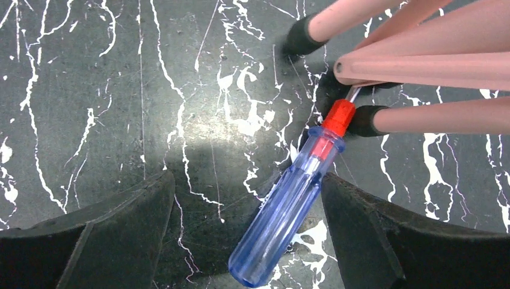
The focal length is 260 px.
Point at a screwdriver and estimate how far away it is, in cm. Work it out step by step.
Location: (263, 245)
Edge pixels: (282, 175), (317, 196)
Size in the image = √((317 − 282)² + (196 − 175)²) = 41 px
True size ≈ 2.3 cm
Distance from the camera = focal length × true size ÷ size in the image = 260 × 2.3 ÷ 41 = 14.6 cm
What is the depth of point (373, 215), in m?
0.087
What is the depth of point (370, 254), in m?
0.089
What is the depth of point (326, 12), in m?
0.125
